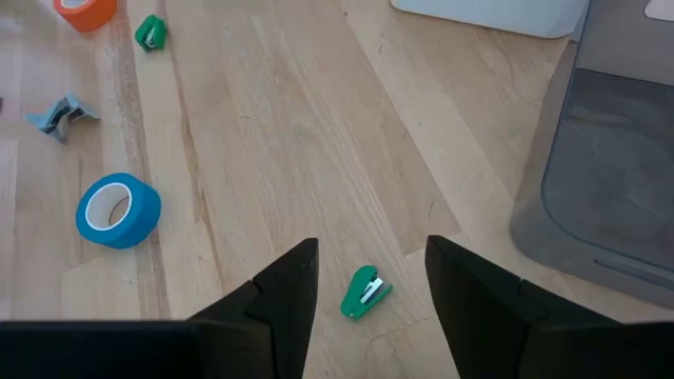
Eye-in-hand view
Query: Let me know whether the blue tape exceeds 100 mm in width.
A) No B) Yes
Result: A
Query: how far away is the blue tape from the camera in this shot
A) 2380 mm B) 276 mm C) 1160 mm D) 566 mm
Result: B
